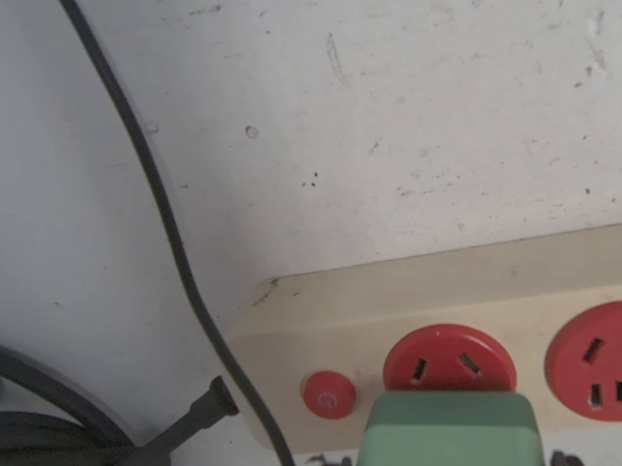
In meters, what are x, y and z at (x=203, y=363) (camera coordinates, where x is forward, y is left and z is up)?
(0.184, 0.039, -0.047)

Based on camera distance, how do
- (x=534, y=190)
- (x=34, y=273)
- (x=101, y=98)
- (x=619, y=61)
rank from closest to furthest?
(x=619, y=61) → (x=534, y=190) → (x=101, y=98) → (x=34, y=273)

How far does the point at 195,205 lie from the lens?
5.92 inches

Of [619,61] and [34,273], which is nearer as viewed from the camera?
[619,61]

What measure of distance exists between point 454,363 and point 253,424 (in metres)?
0.07

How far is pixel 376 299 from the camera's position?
0.12m

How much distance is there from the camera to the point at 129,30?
0.13 meters

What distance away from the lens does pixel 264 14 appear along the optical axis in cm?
11.7

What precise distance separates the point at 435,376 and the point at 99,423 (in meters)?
0.14

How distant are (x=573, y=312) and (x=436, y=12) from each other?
0.08 m

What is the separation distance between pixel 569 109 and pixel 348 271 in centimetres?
7.7

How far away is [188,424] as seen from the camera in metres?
0.16

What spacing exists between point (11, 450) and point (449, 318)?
6.75 inches

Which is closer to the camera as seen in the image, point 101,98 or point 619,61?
point 619,61

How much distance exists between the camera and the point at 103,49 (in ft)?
0.44

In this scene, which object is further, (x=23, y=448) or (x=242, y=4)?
(x=23, y=448)

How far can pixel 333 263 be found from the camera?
14.5 centimetres

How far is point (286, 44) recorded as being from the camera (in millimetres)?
119

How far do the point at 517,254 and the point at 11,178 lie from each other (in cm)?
16.3

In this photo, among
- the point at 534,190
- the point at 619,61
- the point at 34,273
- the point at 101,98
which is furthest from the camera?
the point at 34,273

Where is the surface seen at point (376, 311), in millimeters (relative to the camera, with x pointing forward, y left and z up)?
(116, -18, -20)

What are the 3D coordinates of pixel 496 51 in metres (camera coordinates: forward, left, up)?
(0.104, -0.048, 0.044)

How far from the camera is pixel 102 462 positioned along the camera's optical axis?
185 mm
